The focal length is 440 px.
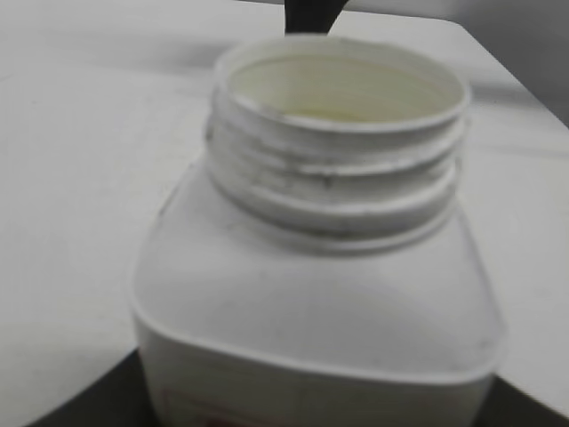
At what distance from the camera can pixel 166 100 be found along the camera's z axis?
0.32m

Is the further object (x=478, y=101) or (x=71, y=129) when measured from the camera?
(x=478, y=101)

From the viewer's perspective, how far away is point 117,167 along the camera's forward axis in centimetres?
24.5

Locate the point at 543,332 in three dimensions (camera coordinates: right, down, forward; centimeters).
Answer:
(10.2, 5.3, 17.5)

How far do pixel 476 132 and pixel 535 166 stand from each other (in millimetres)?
47

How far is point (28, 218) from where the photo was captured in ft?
0.67

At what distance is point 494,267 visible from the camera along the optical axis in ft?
0.67

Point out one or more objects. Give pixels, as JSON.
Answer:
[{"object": "bottle", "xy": [311, 294]}]

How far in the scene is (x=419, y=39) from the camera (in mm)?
479

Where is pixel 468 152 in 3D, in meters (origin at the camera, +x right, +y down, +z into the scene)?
(0.120, -0.030, 0.287)

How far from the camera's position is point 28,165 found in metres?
0.24

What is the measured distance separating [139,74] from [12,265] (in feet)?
0.69

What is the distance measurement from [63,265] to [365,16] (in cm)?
47.5

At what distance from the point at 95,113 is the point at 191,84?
80mm

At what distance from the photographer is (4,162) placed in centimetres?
24.0

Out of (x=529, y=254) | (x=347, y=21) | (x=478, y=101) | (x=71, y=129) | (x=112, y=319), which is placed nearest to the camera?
(x=112, y=319)

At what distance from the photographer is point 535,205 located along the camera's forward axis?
0.25 meters

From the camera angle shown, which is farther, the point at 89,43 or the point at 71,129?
the point at 89,43
